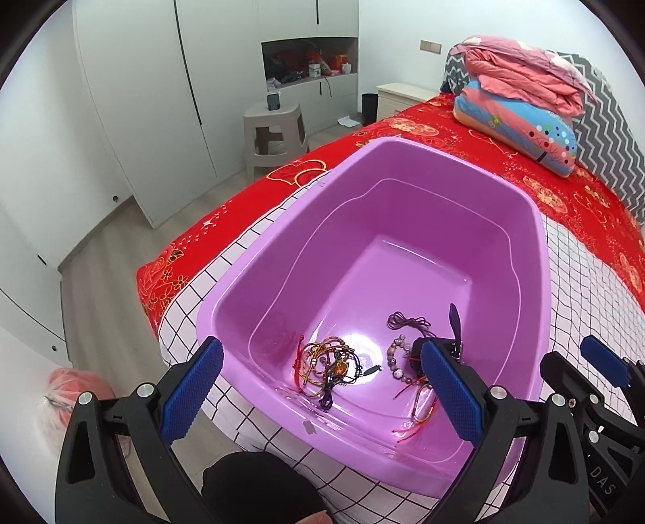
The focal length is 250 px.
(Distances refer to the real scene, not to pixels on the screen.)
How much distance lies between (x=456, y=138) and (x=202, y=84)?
4.252 feet

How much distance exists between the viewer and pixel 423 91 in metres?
1.406

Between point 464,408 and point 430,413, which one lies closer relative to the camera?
point 464,408

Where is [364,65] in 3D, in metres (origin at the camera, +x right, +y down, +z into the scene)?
(0.374, -1.835, 1.640)

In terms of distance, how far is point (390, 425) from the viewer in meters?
0.260

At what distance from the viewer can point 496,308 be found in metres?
0.249

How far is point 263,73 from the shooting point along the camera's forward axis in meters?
1.162

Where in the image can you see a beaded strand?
(397, 363)

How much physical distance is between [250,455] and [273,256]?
254 mm

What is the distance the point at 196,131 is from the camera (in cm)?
112.0

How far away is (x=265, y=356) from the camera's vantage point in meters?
0.248

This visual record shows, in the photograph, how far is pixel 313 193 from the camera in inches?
9.11

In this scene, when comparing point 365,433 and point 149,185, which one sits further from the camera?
point 149,185

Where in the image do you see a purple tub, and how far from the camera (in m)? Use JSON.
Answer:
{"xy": [403, 226], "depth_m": 0.403}

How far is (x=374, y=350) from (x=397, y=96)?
5.694ft

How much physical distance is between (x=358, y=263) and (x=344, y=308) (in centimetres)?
8.5

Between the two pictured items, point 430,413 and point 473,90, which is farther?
point 473,90

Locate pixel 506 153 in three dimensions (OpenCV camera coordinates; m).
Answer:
(0.765, -0.482, 0.735)

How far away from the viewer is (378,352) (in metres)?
0.319
